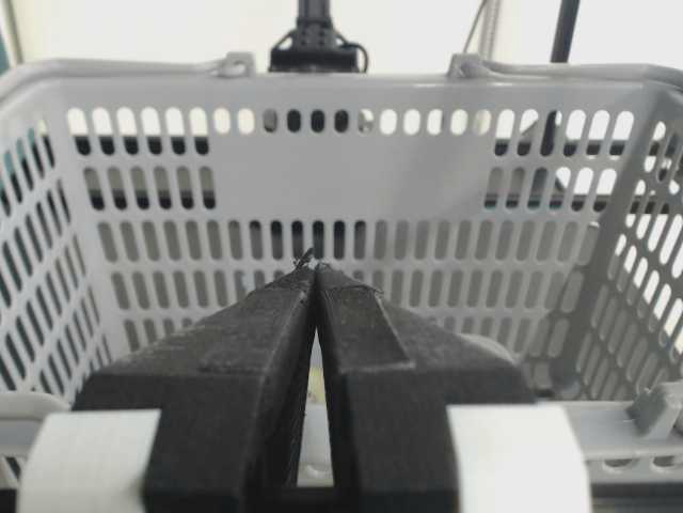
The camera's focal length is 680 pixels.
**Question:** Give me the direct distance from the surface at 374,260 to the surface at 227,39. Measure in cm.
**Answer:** The distance is about 77.2 centimetres.

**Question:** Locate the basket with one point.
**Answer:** 428,213

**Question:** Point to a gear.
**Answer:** I can't answer that: there isn't a gear in the photo.

